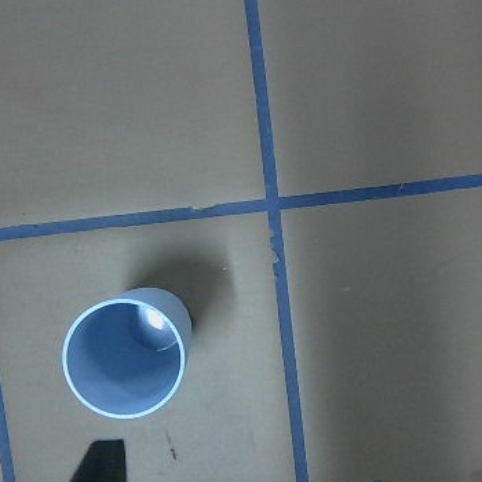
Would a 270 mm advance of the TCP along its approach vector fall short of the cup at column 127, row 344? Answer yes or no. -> yes
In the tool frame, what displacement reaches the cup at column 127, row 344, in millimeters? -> left by 123 mm, down by 72 mm and forward by 337 mm
